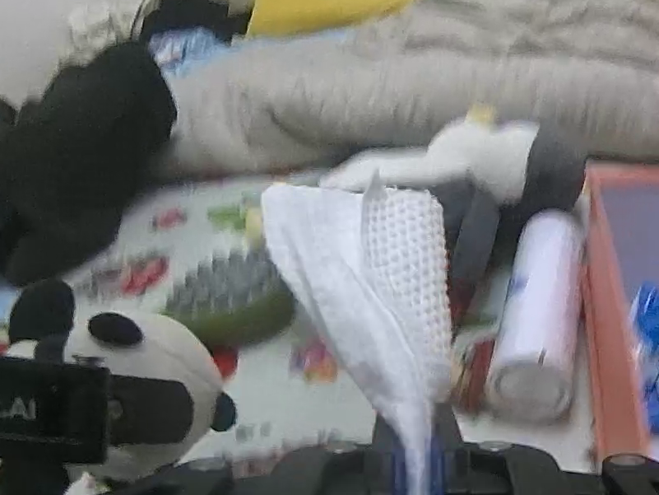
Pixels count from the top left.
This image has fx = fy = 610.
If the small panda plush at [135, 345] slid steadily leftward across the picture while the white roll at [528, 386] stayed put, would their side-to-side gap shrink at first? no
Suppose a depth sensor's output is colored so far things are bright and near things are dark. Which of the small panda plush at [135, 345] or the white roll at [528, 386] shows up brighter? the white roll
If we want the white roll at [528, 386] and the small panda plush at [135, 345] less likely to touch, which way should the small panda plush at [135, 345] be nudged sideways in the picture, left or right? left
